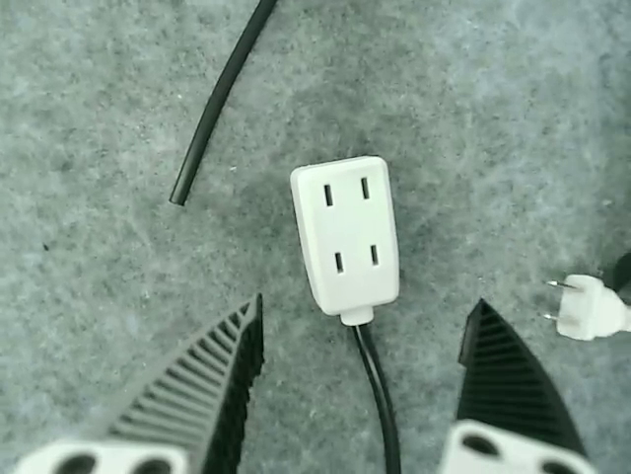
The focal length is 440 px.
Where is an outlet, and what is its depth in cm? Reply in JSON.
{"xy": [345, 238], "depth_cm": 14.2}
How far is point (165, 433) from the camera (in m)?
0.076
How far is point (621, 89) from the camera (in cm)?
18.1
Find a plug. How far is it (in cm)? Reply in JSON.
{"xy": [589, 309], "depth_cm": 16.6}
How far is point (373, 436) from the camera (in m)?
0.166
